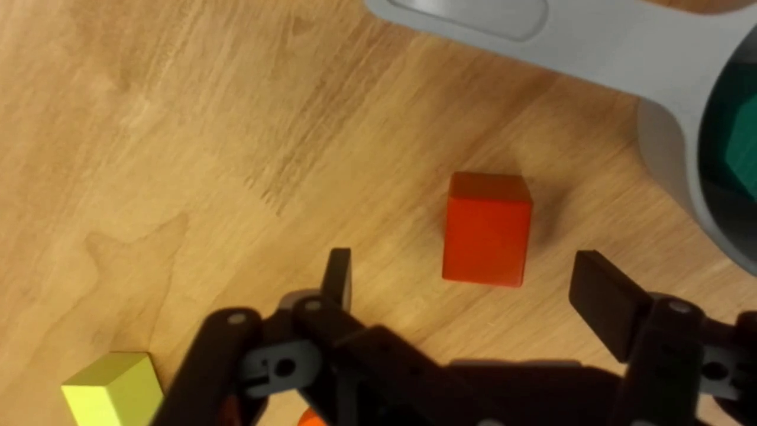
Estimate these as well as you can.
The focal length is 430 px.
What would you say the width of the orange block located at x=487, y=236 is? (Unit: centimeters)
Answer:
~2.7 cm
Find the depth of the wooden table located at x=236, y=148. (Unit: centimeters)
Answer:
~19.2 cm
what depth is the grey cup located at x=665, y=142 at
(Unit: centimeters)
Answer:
~12.1 cm
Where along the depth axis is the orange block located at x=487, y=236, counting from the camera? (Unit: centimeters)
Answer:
~14.7 cm
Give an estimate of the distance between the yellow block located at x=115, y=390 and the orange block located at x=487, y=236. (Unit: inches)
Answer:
~8.1 in
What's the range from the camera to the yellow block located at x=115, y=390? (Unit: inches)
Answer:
~8.8 in
